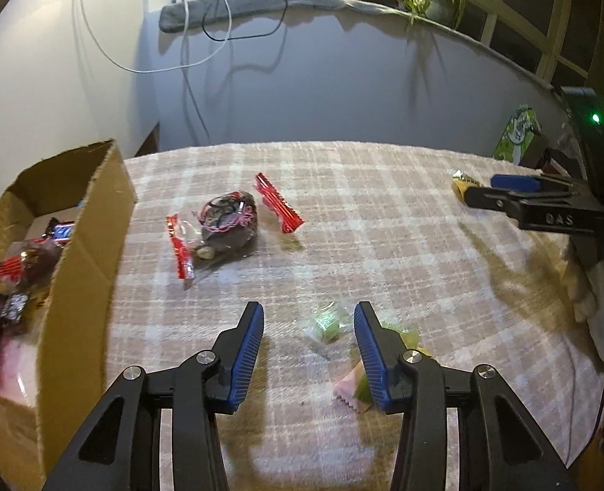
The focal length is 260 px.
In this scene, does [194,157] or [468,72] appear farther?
[468,72]

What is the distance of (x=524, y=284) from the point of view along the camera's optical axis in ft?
0.563

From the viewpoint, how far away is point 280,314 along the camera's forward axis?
0.150m

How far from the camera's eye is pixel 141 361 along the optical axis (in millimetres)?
120

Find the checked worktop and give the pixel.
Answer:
(397, 223)

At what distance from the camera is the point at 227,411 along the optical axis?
0.213ft

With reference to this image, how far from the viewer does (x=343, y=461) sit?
0.096 m

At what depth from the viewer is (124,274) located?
0.154 meters

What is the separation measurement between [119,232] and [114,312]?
6.3cm

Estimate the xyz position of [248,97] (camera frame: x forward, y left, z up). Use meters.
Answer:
(0.572, 0.140, 0.377)

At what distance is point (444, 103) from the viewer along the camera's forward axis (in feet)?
1.966

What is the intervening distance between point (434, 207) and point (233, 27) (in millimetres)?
575

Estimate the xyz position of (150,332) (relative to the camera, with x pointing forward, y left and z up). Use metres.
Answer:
(0.132, 0.094, -0.054)

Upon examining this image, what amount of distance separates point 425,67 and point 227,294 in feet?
2.400

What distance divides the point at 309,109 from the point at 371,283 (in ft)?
1.943

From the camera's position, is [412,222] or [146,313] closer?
[146,313]

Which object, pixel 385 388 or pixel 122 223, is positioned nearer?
pixel 385 388

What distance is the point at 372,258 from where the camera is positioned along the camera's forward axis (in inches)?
7.08
